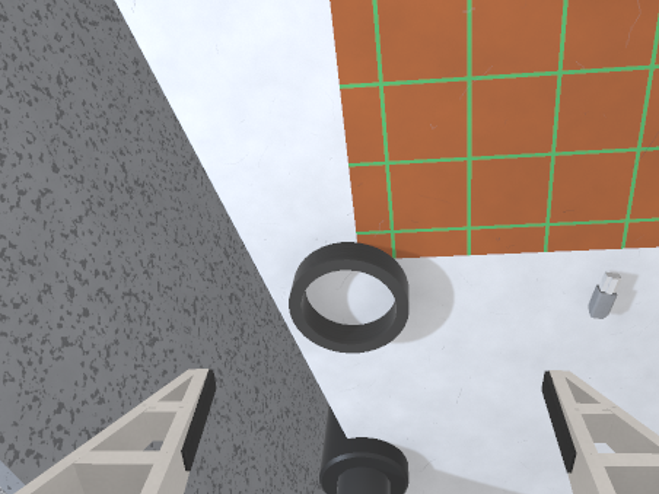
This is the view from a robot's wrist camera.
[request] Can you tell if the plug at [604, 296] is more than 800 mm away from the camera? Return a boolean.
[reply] false
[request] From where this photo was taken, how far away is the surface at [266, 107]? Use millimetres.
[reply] 423 mm
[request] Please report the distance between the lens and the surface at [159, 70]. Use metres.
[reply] 0.417 m
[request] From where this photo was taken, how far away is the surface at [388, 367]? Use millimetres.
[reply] 553 mm
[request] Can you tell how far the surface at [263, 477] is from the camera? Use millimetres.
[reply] 866 mm
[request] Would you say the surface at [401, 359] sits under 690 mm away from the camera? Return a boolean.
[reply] true
